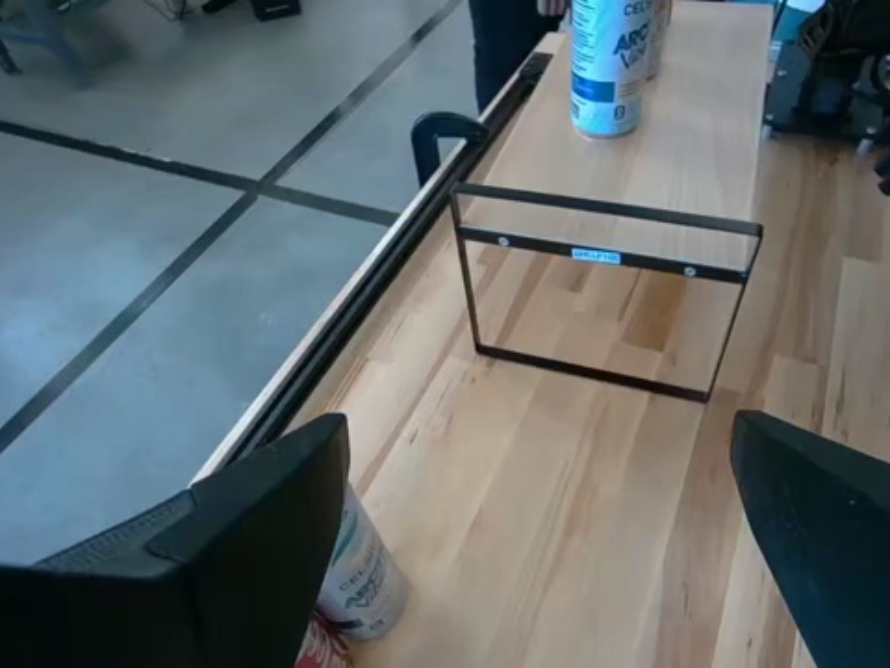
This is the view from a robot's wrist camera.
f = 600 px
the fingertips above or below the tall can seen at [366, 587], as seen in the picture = above
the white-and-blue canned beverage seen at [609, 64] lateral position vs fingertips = 7.8 centimetres to the right
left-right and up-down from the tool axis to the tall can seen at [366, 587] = 8.2 centimetres to the left; 19.9 centimetres down
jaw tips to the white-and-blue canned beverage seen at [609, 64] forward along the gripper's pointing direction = 39.0 centimetres
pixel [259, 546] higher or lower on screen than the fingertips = lower
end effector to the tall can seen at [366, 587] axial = 18.1 centimetres
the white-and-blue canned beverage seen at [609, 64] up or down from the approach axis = up
